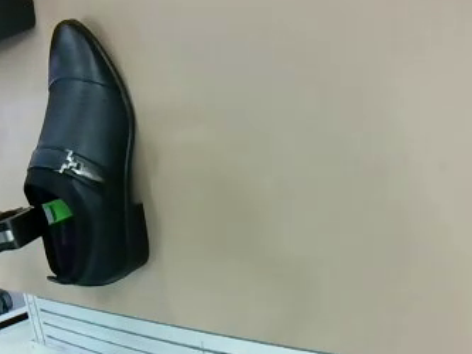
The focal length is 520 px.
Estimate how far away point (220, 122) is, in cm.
43.4
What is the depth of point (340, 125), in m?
0.36
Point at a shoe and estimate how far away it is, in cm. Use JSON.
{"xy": [82, 155], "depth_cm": 47.7}
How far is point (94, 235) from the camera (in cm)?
48.6
